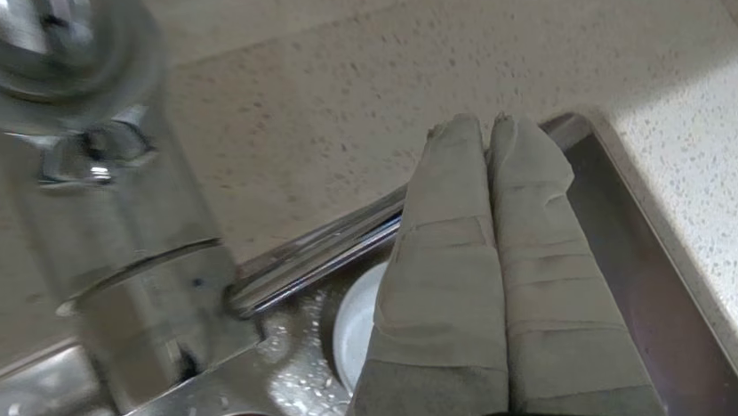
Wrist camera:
The point at <669, 213> and the point at <163, 5>: which one is nearer to the camera? Use a full sentence.
=> Comparing the point at <669, 213> and the point at <163, 5>, the smaller distance from the camera belongs to the point at <163, 5>.
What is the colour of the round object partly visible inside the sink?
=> White
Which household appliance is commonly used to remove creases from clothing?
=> An iron
Pick the farther one: the pale bowl @ <355, 321> or the point at <29, 60>. Use a full sentence.
=> Of the pale bowl @ <355, 321> and the point at <29, 60>, the more distant from the viewpoint is the pale bowl @ <355, 321>.
How much more distant from the viewpoint is the point at <278, 247> than the point at <145, 160>? Use a full sentence.
=> Behind the point at <145, 160>, at a greater camera distance, sits the point at <278, 247>, by 8.8 centimetres.
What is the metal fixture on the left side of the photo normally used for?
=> Dispensing water
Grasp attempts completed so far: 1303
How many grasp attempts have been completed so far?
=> 1303 grasp attempts
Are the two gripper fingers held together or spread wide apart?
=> Held together
Tell me the distance between the camera and the point at <151, 316>. Use a full sentence.
=> From where the picture was taken, the point at <151, 316> is about 15.4 centimetres away.
